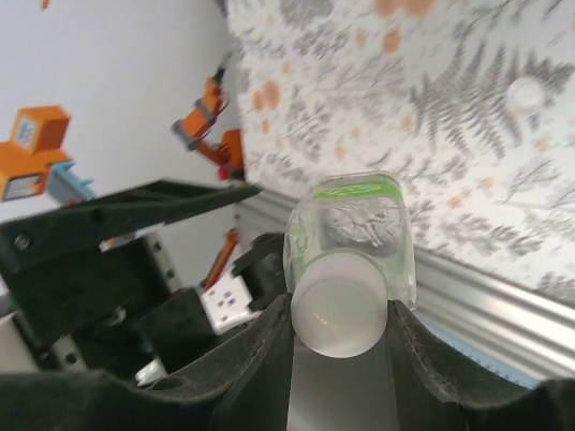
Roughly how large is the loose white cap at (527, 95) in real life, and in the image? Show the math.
Physical span ≈ 3.1 cm
Opposite edges: (506, 95), (546, 95)
Span in the image = 546 − 506 = 40 px
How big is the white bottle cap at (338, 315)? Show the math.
Physical span ≈ 3.6 cm
Opposite edges: (338, 252), (338, 357)
Span in the image = 357 − 252 = 105 px
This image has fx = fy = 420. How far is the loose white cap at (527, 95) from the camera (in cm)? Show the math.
Depth = focal length × physical span / span in the image = 420 × 3.1 / 40 = 32.5 cm
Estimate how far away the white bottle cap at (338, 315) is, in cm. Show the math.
Depth = focal length × physical span / span in the image = 420 × 3.6 / 105 = 14.4 cm
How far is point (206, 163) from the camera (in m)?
0.749
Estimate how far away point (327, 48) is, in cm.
49.4
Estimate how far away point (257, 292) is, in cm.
48.1
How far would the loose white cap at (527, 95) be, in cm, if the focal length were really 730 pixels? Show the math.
Depth = focal length × physical span / span in the image = 730 × 3.1 / 40 = 56.6 cm
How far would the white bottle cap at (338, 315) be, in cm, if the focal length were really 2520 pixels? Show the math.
Depth = focal length × physical span / span in the image = 2520 × 3.6 / 105 = 86.4 cm
